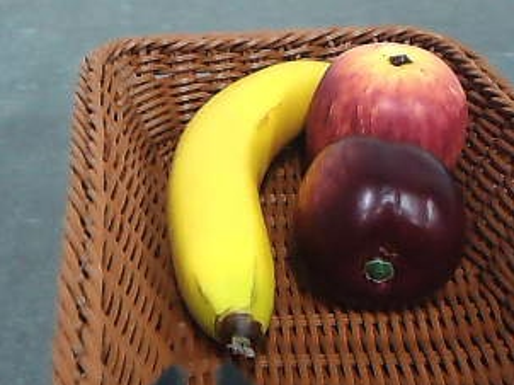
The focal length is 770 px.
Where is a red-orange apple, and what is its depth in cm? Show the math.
Position in the image: (390, 91)
Endpoints: (313, 98), (464, 108)
Size in pixels = sqrt((464 - 313)**2 + (108 - 98)**2) = 151 px
Physical size ~ 6.5 cm
Depth = focal length * physical size / size in pixels = 770 * 6.5 / 151 = 33.1 cm
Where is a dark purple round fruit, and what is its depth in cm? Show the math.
Position in the image: (380, 213)
Endpoints: (295, 222), (465, 222)
Size in pixels = 465 - 295 = 170 px
Physical size ~ 6.2 cm
Depth = focal length * physical size / size in pixels = 770 * 6.2 / 170 = 28.1 cm
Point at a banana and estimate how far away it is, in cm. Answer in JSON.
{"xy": [244, 125], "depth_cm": 34.4}
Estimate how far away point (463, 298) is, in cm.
30.9
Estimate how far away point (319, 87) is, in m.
0.354
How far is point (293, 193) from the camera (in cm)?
37.4
